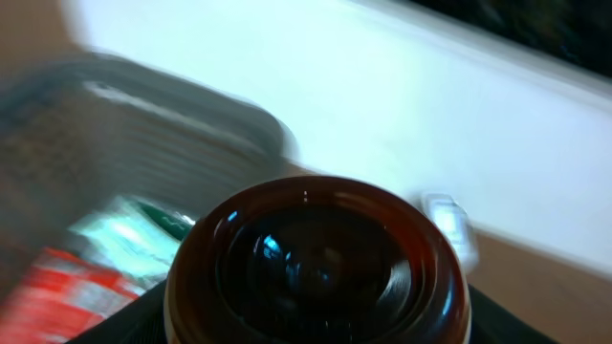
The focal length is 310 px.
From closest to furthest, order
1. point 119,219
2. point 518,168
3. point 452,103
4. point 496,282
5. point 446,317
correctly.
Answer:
point 446,317
point 119,219
point 452,103
point 518,168
point 496,282

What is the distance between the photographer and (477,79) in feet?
1.654

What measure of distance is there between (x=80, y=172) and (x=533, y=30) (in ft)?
2.479

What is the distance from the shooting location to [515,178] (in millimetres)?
632

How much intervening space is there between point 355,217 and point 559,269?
896 millimetres

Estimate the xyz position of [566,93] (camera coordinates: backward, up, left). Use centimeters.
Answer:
(-49.1, 12.7, -41.3)

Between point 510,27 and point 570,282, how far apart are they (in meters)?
0.610

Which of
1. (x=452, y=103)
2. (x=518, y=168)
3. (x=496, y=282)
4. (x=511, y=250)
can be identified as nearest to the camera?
(x=452, y=103)

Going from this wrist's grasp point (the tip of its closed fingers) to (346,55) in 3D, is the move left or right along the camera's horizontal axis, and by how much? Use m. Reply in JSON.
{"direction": "right", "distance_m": 0.064}

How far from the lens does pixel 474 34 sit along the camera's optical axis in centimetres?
47.4

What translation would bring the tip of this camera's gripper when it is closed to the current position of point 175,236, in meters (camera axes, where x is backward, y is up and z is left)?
(-0.389, -0.066, 0.207)

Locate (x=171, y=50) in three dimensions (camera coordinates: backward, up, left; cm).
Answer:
(-57.8, 22.9, 25.6)

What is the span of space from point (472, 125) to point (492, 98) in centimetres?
6.0

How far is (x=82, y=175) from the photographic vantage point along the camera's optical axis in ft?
1.656

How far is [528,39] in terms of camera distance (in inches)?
18.93

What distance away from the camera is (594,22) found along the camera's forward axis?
0.455m

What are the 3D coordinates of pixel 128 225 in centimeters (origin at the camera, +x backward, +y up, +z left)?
(-46.1, -8.0, 26.9)

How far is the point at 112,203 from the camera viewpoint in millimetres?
494

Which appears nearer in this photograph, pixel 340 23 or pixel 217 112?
pixel 340 23

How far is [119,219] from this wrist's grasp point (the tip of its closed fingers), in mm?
470

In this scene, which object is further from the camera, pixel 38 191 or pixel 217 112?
pixel 217 112

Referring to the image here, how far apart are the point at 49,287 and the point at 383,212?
0.480 m

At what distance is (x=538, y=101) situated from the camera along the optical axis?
0.511m

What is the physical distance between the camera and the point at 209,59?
57.6cm

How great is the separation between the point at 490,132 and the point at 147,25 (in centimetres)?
65.1

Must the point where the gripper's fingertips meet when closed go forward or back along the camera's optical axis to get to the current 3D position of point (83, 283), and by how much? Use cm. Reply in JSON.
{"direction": "forward", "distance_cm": 30.0}
